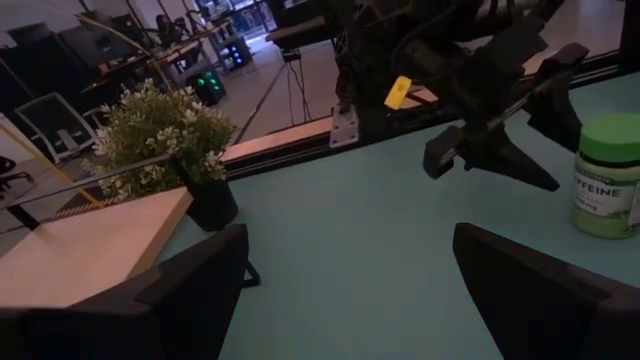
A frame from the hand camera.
**Question:** how far till the fingertips are even with the green-lidded bottle at x=607, y=159
Report lengths in meters. Round it. Digits only.
**Answer:** 0.13

**Question:** how far till the fingertips are even with the potted plant at x=163, y=124
Report lengths in meters. Round it. Digits only.
**Answer:** 0.28

**Question:** In order to align with the potted plant at x=163, y=124, should the arm translate left or right?
**Answer:** left

**Question:** how far left-right is the green-lidded bottle at x=607, y=159 relative to the hand
Report lengths in meters. Round it. Digits only. Count right as positive.
**Answer:** 0.20

